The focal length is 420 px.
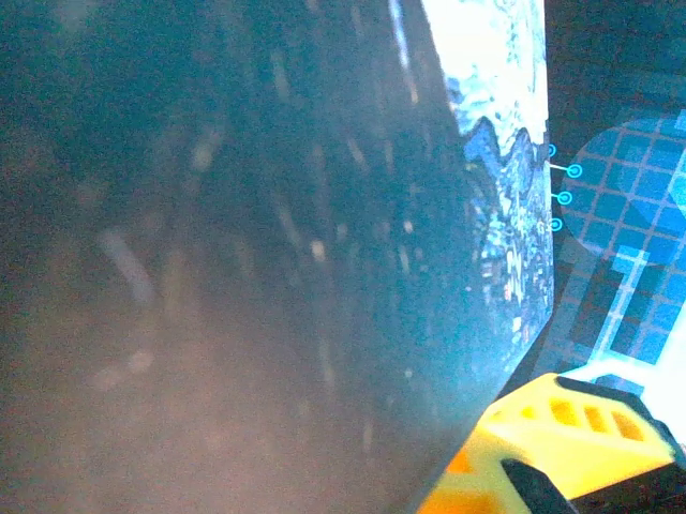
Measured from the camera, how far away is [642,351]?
20.72 inches

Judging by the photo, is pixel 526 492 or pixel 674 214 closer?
pixel 526 492

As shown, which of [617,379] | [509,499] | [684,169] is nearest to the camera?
[509,499]

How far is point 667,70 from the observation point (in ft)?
1.627

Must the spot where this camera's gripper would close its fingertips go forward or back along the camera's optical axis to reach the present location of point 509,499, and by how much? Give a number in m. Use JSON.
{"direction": "back", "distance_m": 0.041}

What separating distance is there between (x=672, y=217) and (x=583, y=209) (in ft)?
0.316

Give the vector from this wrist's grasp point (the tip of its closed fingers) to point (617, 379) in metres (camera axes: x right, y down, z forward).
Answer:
(0.359, 0.127, 0.447)

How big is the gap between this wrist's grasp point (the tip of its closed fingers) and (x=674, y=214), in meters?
0.581

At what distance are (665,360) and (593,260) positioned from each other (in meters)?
0.147

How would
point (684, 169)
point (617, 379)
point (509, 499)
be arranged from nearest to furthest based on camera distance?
point (509, 499) < point (684, 169) < point (617, 379)

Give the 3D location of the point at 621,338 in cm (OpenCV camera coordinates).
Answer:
(36.1, 10.7, 53.6)

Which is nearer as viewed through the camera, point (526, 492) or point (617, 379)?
point (526, 492)

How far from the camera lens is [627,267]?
0.528m

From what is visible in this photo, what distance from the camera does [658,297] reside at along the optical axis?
20.27 inches

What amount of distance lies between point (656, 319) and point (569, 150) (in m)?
0.241

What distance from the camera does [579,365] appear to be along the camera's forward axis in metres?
0.561

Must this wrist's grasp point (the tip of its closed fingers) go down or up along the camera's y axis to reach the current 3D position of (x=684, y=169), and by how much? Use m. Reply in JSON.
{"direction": "up", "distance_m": 0.138}

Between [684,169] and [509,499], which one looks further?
[684,169]

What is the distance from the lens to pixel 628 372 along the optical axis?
53.4 cm

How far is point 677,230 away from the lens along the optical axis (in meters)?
0.503

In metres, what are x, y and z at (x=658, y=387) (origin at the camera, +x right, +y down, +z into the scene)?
(0.398, 0.165, 0.520)

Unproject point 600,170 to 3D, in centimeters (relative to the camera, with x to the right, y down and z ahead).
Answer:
(33.3, -11.1, 53.4)

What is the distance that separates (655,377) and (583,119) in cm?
34.2

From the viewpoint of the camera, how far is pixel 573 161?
54.7cm

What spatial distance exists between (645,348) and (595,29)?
0.411 metres

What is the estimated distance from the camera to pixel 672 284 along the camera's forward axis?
0.508m

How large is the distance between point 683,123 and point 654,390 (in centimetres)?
33.0
